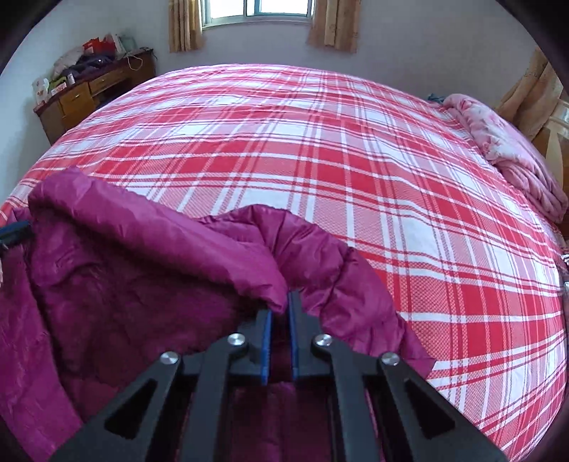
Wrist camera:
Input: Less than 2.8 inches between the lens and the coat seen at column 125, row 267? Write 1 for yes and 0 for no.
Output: 0
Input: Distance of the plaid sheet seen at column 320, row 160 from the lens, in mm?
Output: 241 millimeters
